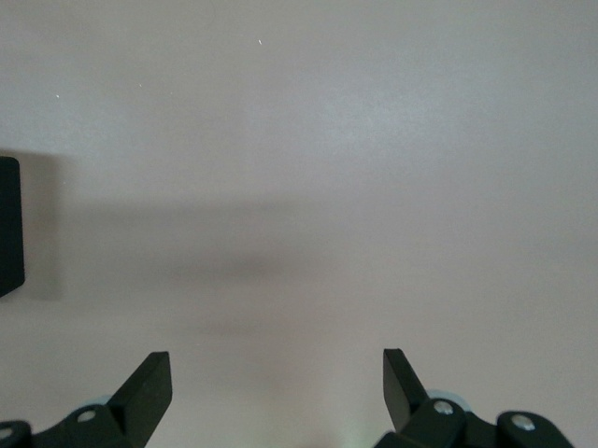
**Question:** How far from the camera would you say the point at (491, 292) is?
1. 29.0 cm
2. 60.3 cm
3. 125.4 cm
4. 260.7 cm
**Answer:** 2

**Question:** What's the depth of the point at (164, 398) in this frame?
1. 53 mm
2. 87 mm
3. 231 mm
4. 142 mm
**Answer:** 4

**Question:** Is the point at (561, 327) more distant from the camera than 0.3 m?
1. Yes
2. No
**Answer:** 1

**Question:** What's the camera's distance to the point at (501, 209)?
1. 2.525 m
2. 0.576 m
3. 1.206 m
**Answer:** 2

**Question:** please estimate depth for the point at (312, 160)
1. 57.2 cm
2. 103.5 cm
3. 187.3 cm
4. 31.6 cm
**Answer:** 1

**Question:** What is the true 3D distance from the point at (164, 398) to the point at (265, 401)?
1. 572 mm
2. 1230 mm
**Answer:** 1

